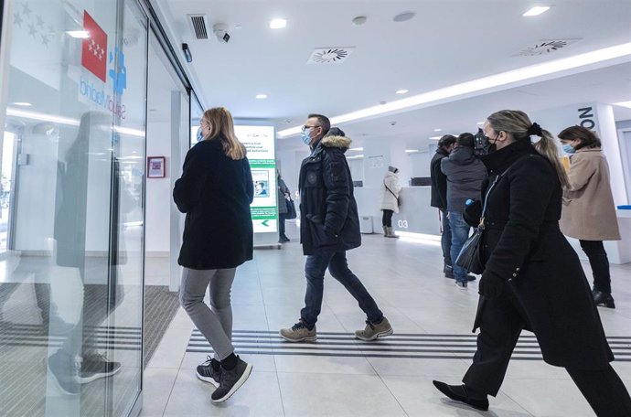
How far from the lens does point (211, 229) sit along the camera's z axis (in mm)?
1632

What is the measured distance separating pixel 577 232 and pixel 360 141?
852cm

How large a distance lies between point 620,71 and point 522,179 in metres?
5.16

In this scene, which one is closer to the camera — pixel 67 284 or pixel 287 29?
pixel 67 284

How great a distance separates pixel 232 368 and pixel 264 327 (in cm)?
96

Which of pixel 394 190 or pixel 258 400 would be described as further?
pixel 394 190

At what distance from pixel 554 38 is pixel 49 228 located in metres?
5.17

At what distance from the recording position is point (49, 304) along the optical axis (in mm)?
1047

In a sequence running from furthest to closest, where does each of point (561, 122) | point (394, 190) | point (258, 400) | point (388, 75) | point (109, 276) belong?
1. point (394, 190)
2. point (561, 122)
3. point (388, 75)
4. point (258, 400)
5. point (109, 276)

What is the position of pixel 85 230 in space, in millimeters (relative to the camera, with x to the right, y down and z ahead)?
(-830, 81, 1212)

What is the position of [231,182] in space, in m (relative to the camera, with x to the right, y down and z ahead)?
(-0.43, -0.13, 1.71)

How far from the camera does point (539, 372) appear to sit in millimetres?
1994

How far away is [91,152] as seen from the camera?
1.24 meters

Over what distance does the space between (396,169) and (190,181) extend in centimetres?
743

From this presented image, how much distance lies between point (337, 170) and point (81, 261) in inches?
58.0

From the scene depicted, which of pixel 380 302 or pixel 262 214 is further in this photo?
pixel 262 214

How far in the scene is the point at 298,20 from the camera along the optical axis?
3.38 metres

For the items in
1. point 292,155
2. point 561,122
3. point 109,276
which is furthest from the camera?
point 292,155

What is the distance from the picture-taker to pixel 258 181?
6.52 metres

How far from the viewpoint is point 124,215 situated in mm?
1584

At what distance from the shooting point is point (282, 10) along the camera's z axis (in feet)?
10.5

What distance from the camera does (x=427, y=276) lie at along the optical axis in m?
4.30

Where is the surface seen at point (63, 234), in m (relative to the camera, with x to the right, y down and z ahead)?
(-0.81, 0.08, 1.08)
